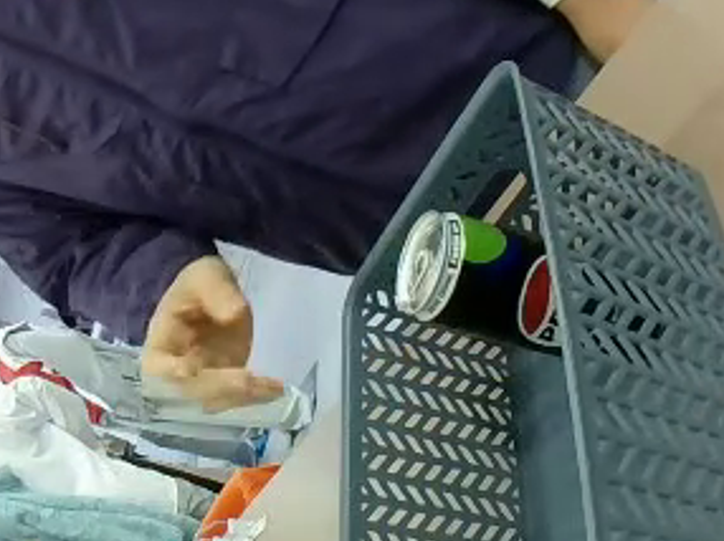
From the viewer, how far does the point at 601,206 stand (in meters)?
0.41

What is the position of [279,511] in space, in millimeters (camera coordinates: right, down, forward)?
(-101, 298, 1101)

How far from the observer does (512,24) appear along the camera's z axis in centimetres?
67.4

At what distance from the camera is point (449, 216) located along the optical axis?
0.53 meters

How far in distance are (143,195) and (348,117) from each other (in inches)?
6.99

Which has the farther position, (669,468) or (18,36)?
(18,36)

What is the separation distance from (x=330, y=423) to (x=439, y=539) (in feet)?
1.61

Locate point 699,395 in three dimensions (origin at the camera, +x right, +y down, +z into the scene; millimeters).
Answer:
(142, 49, 365)

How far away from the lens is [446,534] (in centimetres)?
52.2

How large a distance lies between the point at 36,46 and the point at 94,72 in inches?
1.98

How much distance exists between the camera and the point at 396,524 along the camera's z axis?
51.5cm

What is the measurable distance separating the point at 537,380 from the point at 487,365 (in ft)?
0.12

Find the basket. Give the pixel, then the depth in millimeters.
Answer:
(664, 496), 322 millimeters

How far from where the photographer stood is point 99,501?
179.7cm

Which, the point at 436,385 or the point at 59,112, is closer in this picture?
the point at 436,385

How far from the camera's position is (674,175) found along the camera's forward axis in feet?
1.52

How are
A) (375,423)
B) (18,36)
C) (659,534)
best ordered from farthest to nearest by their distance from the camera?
1. (18,36)
2. (375,423)
3. (659,534)

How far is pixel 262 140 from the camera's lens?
69.6 centimetres
